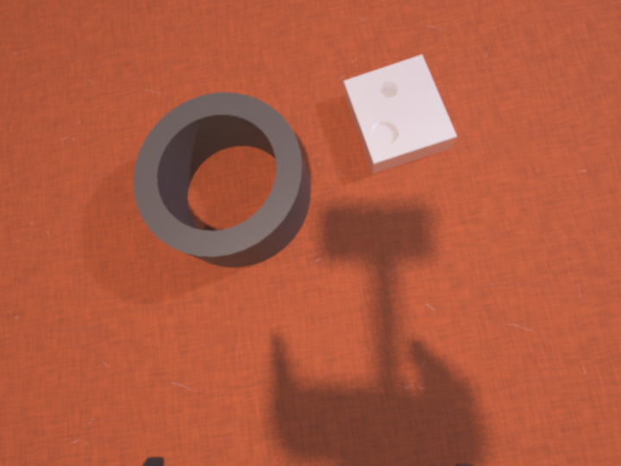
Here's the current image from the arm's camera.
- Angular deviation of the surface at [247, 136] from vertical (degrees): 0
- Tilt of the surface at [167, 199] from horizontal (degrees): 90
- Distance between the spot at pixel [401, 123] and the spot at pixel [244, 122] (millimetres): 105
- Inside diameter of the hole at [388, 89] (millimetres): 12
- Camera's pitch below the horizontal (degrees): 76
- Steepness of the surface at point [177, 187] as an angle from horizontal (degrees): 90
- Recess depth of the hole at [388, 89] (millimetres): 7
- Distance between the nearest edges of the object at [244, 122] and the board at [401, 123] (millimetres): 43
